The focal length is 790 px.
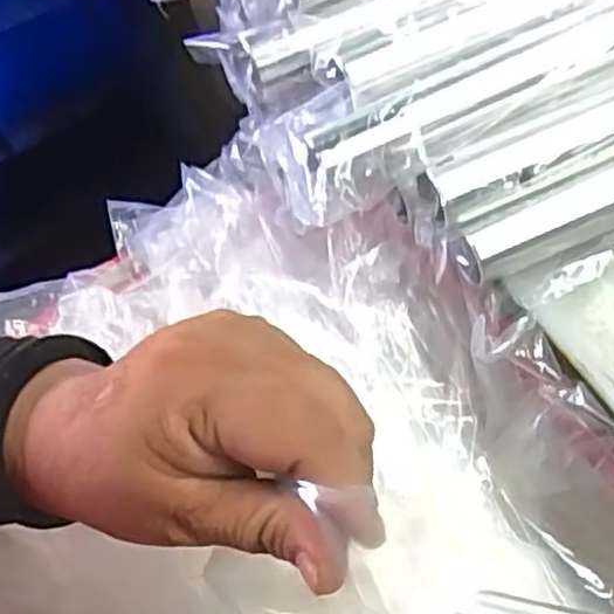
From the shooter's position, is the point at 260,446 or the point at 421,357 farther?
the point at 421,357

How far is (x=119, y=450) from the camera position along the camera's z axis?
0.22 meters

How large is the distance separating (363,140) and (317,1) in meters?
0.08

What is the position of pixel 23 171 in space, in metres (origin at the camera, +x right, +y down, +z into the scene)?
(-0.195, -0.089, 0.622)

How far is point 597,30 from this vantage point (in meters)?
0.38

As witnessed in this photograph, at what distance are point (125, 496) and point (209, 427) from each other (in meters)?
0.04

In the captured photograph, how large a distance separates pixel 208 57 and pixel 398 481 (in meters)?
0.22

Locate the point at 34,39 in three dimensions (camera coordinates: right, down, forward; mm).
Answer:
(-161, -157, 552)

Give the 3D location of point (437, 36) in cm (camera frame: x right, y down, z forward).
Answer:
(6.1, -12.0, 38.1)

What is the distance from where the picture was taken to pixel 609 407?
1.103 feet

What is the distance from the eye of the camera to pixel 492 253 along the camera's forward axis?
14.23 inches

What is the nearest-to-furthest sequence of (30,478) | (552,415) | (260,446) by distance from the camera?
(260,446)
(30,478)
(552,415)

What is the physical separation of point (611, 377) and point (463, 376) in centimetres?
6.8

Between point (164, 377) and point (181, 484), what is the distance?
0.100ft

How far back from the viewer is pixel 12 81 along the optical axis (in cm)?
57.1

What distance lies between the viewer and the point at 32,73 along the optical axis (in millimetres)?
570

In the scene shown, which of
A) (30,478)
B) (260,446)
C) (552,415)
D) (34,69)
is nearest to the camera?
(260,446)

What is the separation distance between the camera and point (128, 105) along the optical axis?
23.84 inches

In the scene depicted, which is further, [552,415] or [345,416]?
[552,415]

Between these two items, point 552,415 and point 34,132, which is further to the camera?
point 34,132

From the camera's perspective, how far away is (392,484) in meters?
0.34

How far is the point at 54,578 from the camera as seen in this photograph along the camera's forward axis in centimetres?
30.0

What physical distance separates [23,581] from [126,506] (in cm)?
9.8
